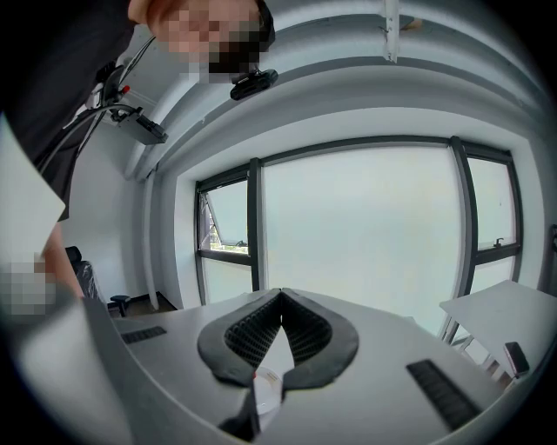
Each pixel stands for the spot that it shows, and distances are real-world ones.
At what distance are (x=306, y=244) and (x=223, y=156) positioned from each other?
3.140ft

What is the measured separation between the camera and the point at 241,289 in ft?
3.884

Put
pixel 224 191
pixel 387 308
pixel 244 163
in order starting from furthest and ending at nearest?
pixel 224 191, pixel 244 163, pixel 387 308

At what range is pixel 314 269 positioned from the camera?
912 millimetres

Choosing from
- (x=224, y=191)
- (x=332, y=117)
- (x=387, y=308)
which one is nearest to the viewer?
(x=332, y=117)

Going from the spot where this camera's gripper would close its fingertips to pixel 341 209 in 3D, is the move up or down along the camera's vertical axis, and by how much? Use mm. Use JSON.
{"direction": "up", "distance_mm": 137}

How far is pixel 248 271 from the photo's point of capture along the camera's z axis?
3.743 ft

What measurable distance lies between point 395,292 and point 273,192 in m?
1.177

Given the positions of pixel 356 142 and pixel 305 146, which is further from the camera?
pixel 305 146

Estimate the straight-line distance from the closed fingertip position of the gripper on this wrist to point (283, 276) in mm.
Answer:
987

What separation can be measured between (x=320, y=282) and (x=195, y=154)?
61.15 inches

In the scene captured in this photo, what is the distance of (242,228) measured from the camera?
1334mm

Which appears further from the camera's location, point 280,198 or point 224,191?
point 224,191

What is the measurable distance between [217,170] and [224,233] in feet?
2.362

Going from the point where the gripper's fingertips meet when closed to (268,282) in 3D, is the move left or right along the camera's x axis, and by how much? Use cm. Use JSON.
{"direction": "left", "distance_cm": 9.9}

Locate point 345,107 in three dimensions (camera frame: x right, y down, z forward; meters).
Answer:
(0.335, -0.602, 0.518)

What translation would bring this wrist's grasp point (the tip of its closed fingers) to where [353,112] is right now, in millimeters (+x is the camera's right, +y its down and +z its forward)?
(386, -626, 409)

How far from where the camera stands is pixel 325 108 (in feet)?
1.840

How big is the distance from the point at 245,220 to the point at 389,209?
1196 millimetres

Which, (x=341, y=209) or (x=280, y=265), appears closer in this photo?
(x=341, y=209)

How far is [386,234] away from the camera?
2.352 ft

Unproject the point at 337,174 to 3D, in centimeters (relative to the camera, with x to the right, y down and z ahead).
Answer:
(39.4, -33.8, 85.3)

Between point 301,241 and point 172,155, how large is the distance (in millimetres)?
1614

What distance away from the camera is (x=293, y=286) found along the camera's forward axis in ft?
3.203

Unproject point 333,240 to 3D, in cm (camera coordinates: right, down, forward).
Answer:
(36.1, 12.3, 86.2)

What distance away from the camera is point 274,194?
41.38 inches

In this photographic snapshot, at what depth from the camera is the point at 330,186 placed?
34.41 inches
